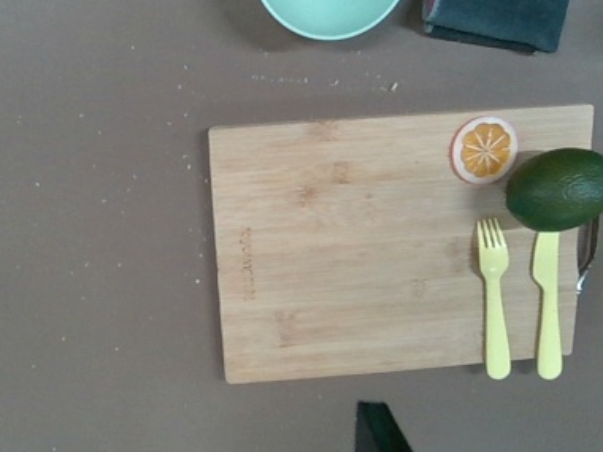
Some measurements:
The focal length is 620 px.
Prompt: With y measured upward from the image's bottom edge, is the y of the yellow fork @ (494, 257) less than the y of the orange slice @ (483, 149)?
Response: Yes

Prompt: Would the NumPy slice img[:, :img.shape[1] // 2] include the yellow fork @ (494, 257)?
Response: No

